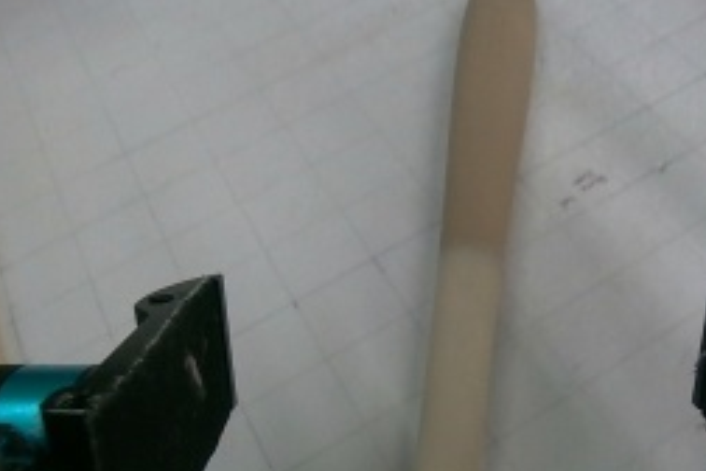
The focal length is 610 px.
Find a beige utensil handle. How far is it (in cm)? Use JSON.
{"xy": [494, 74], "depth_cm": 18.7}
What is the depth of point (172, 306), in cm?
8.6
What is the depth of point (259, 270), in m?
0.169
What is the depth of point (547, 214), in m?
0.168
